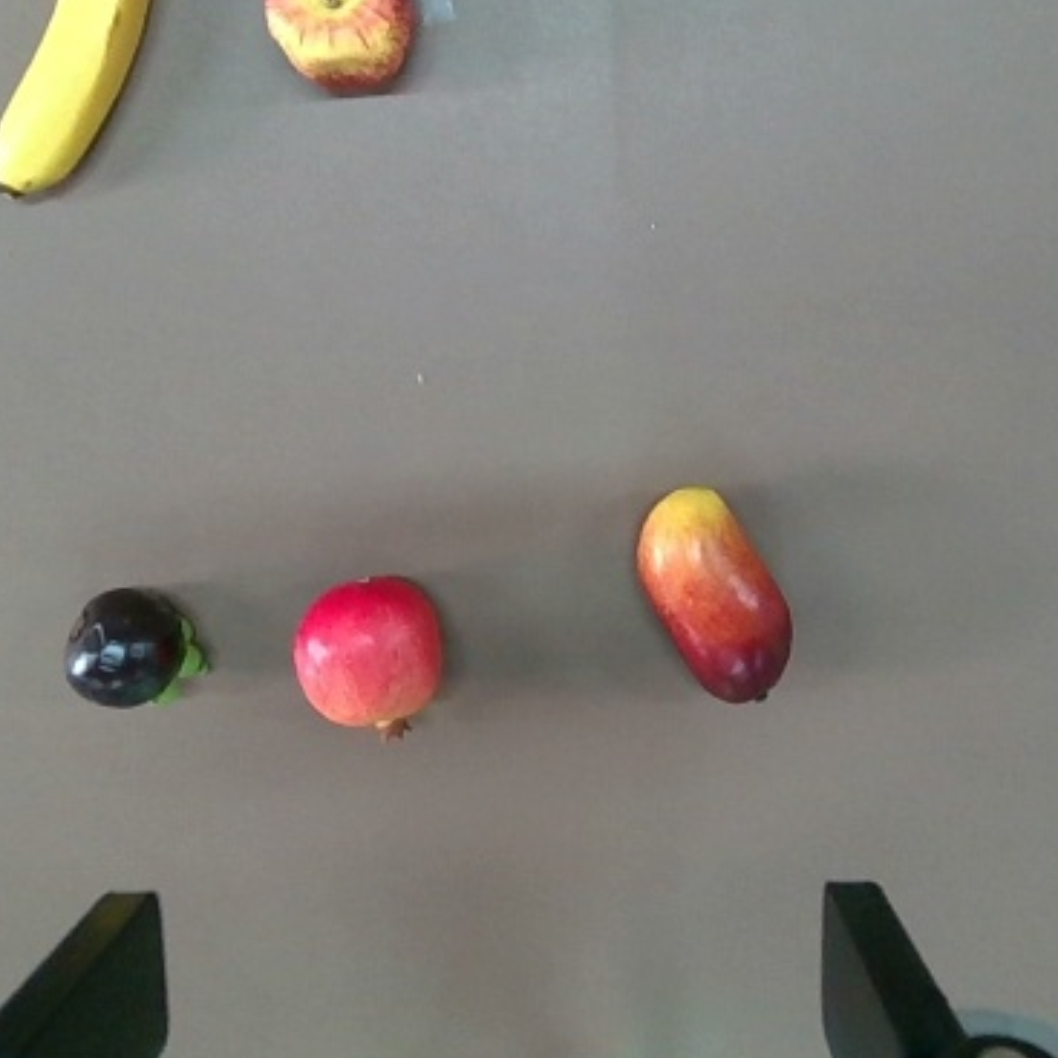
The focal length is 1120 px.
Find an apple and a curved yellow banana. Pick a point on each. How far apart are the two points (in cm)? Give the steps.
Apple: pixel (341, 1), depth: about 49.7 cm
Curved yellow banana: pixel (59, 105), depth: about 53.0 cm
Gap in the image plane: about 14.6 cm
Depth gap = 53.0 - 49.7 = 3.3 cm
Distance = sqrt(gap in the image plane^2 + depth gap^2) = sqrt(14.6^2 + 3.3^2) = 15.0 cm
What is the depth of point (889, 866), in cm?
67.0
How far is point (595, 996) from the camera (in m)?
0.69
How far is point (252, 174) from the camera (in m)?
0.57
